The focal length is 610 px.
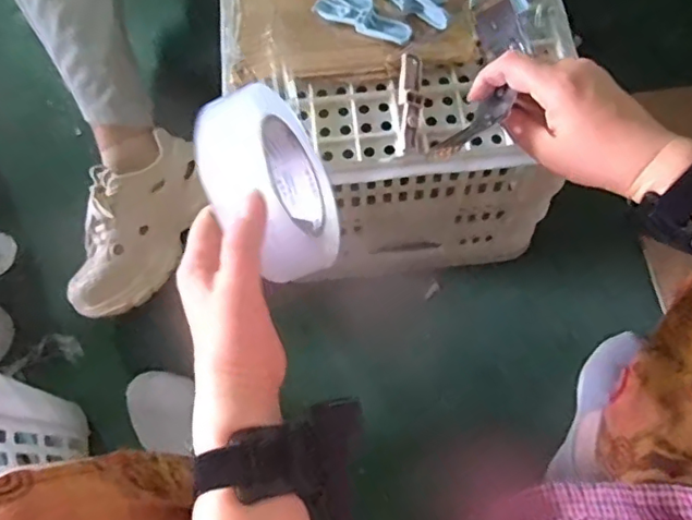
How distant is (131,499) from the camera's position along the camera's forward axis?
371 mm

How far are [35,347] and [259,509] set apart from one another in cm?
60.7

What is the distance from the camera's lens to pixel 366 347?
32.17 inches

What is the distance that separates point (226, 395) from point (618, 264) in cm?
64.8

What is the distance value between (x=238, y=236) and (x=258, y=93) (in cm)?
10.3

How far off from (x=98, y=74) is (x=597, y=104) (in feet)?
1.998

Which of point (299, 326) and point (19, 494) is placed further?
point (299, 326)

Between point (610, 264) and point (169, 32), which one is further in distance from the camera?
point (169, 32)

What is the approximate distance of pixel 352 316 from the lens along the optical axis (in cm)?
81.7

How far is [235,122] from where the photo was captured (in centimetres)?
34.1

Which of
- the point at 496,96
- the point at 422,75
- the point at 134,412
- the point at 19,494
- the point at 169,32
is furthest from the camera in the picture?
the point at 169,32

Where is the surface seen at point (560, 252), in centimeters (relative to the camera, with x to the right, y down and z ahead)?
(29.3, -1.3, 82.1)

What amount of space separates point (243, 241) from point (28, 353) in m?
0.610

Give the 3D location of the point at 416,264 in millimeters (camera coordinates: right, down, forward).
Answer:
(93, 3, 788)

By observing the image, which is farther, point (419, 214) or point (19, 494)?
point (419, 214)

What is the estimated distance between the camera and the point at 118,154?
75.4 cm

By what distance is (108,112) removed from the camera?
0.748 metres

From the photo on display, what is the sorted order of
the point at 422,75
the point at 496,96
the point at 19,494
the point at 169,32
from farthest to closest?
the point at 169,32, the point at 422,75, the point at 496,96, the point at 19,494

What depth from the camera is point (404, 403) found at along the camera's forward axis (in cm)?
81.7

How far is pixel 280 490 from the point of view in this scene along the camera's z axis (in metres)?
0.333

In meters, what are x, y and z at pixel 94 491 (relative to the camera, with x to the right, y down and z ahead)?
(-0.142, 0.129, 0.361)

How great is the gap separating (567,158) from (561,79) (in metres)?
0.051

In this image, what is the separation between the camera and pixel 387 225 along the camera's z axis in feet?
2.523
